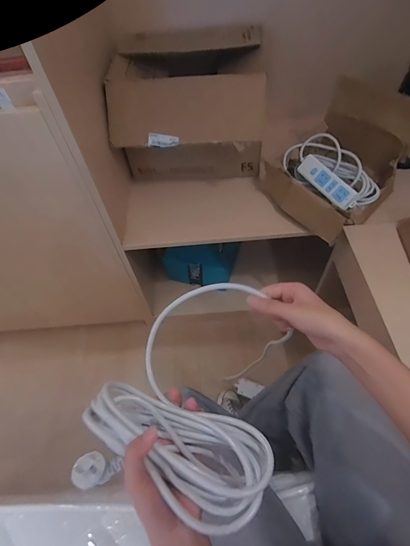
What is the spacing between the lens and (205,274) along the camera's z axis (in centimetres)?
113.8

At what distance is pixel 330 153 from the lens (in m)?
0.824

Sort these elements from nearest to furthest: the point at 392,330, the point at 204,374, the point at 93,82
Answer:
the point at 392,330, the point at 93,82, the point at 204,374

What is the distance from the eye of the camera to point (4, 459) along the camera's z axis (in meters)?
0.944

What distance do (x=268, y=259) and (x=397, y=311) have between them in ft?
2.026

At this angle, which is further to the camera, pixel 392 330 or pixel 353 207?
pixel 353 207

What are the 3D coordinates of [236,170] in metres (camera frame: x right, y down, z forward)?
(0.093, -0.304, 0.917)

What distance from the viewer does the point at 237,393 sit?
1016mm

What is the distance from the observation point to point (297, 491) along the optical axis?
19.74 inches

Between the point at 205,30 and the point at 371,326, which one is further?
the point at 205,30

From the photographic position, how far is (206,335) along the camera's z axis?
1.083 metres

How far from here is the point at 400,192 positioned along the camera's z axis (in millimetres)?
841

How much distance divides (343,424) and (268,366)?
53.4cm

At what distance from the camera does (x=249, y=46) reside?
2.553ft

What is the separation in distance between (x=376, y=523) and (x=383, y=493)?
0.038m

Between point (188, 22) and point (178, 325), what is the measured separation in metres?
1.051

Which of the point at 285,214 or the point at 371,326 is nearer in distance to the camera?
the point at 371,326

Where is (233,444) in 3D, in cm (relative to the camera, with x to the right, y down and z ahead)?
(3.1, 18.3, 32.8)

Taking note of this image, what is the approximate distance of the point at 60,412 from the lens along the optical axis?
3.455 feet

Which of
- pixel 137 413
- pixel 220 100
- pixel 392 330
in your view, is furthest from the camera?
pixel 220 100

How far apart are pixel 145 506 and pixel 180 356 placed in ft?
2.660

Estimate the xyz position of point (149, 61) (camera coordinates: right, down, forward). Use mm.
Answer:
(-147, -564, 823)

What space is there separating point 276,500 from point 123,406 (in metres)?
0.307
